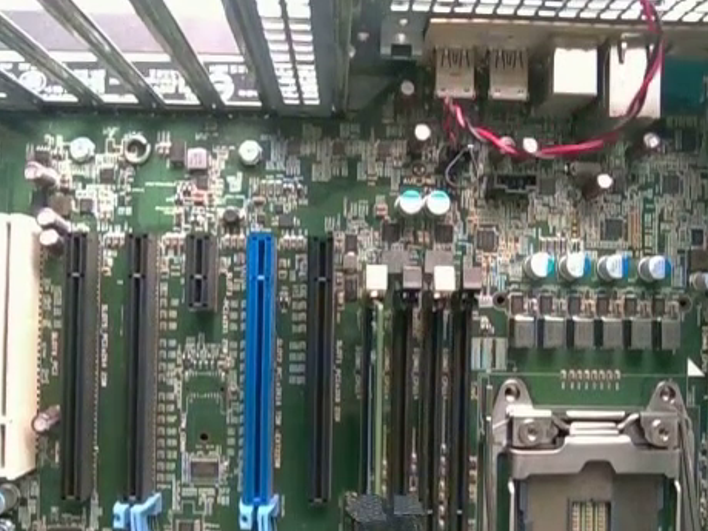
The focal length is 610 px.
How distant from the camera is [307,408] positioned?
0.686 ft

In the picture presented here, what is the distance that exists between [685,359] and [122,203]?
0.687 ft

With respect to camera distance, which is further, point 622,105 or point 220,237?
point 220,237

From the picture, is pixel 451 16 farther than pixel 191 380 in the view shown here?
No

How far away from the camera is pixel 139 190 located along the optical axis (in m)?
0.215

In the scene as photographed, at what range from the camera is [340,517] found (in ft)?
0.690

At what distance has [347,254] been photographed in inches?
8.43

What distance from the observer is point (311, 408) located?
8.18 inches

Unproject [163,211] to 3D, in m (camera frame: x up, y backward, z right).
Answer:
(0.019, -0.214, -0.067)

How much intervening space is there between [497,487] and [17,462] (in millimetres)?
163

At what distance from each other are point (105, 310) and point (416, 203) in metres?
0.114

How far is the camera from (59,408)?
20.8 cm

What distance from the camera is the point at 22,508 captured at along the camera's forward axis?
20.7 cm

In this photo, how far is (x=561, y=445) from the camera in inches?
8.16

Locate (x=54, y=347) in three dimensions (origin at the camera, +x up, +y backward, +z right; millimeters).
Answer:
(-29, -210, -105)

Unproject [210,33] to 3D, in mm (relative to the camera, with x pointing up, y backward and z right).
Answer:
(62, -163, -38)

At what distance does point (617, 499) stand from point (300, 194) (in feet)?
0.511

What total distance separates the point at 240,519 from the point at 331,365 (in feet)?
0.193

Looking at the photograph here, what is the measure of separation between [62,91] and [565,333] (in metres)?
0.190

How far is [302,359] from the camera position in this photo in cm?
21.3
